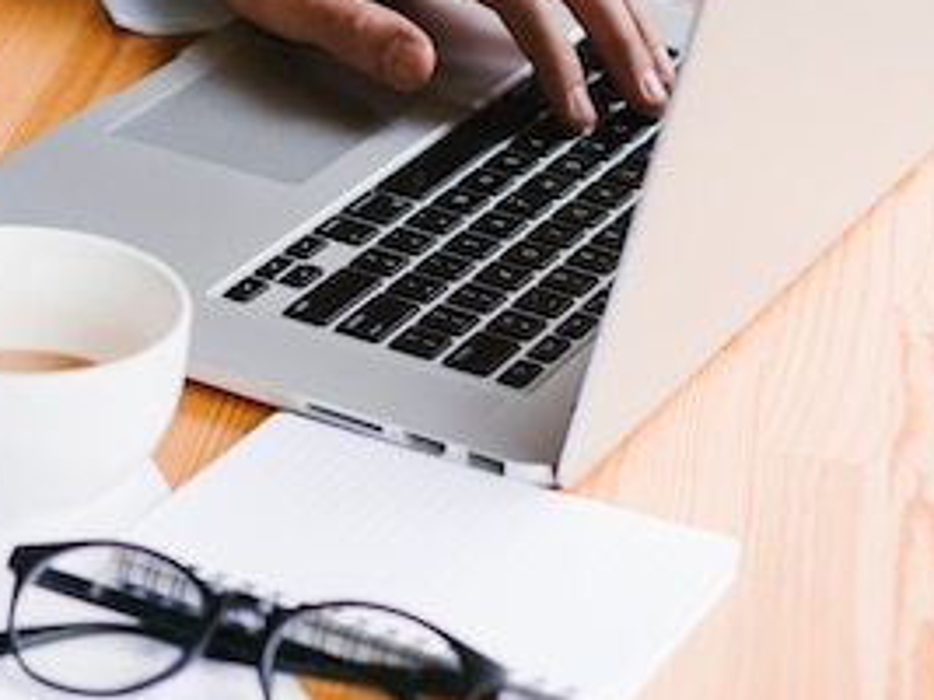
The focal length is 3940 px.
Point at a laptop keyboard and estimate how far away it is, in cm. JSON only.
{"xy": [477, 243], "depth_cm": 120.9}
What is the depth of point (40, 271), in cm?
110.4
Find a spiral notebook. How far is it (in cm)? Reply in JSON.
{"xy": [453, 561], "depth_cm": 105.6}
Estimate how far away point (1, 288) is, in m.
1.107
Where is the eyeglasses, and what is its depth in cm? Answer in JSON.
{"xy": [288, 649], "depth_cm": 102.2}
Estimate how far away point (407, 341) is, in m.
1.148
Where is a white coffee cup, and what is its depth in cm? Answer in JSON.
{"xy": [5, 365], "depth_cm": 109.4}
